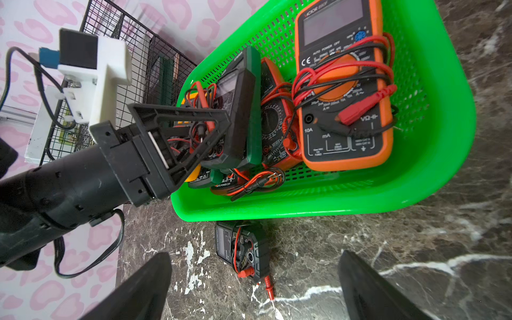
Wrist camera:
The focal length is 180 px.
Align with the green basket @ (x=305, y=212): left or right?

Easy: right.

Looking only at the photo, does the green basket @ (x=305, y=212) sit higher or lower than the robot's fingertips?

In the photo, the green basket @ (x=305, y=212) appears higher than the robot's fingertips.

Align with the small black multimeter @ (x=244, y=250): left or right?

Easy: left.

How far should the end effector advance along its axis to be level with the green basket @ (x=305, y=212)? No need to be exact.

Close to 7 cm.

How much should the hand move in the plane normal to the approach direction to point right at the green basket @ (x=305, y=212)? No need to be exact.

The in-plane displacement from the gripper axis to the green basket @ (x=305, y=212) amounts to 5 cm right and 3 cm down.

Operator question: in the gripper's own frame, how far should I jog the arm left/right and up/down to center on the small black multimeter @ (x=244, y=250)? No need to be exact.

The gripper should go 1 cm left and 12 cm down.

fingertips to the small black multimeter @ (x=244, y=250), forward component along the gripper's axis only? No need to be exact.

The small black multimeter @ (x=244, y=250): 11 cm.

